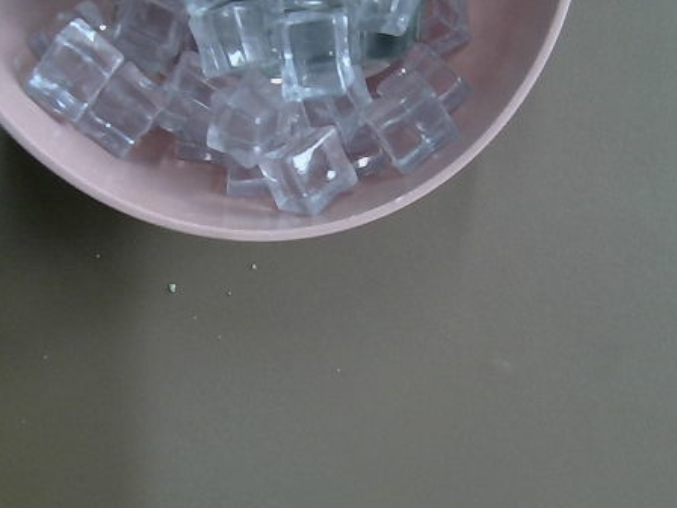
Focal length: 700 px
[request] Judging by depth only, is pixel column 526, row 127 nearer to the viewer than pixel column 133, row 76? Write 1 for yes and 0 for no.
[reply] 0
[request] What is the depth value of pixel column 383, row 171?
[reply] 0.245 metres
[request] Compute the depth of pixel column 11, row 165 in camera coordinates.
[reply] 0.302 metres
[request] Pixel column 221, row 301 closer than 0.76 metres to the lens? Write 1 for yes and 0 for no.
[reply] 1
[request] Pick the nearer of pixel column 399, row 309 and pixel column 148, row 210.
[reply] Pixel column 148, row 210
